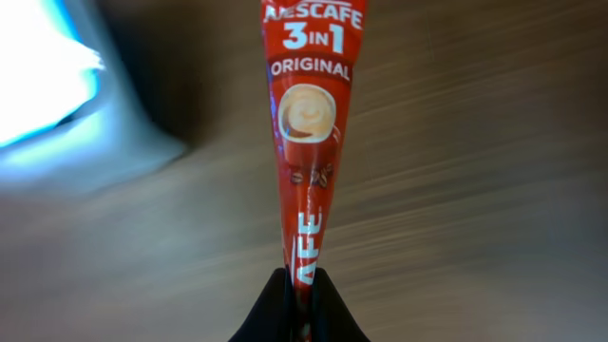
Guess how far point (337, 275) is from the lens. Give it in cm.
20.5
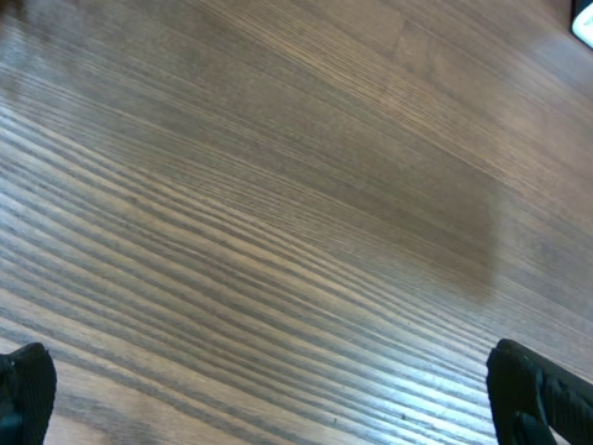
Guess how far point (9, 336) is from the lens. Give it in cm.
17.8
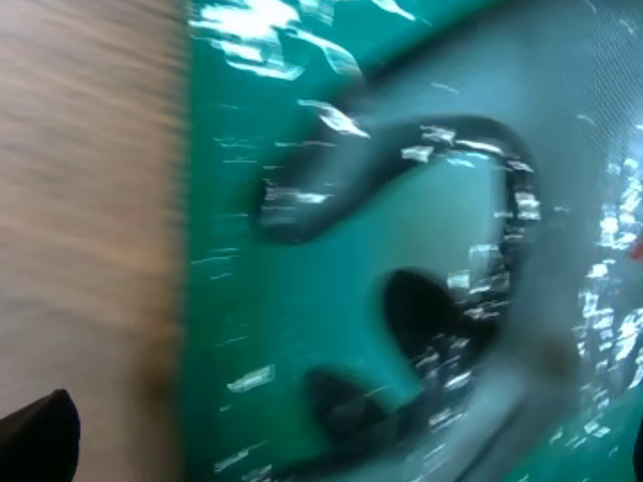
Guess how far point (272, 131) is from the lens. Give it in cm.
10.8
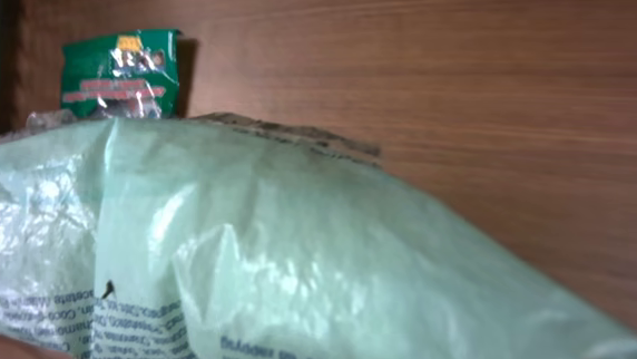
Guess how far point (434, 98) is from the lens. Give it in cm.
27.7
